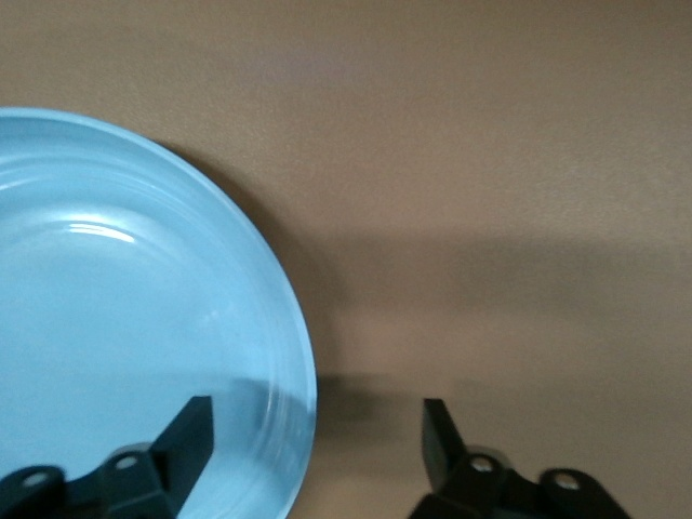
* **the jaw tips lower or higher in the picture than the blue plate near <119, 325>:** lower
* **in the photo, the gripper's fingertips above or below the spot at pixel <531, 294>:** below
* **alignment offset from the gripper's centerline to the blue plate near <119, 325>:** 0.08 m to the left; 0.03 m up
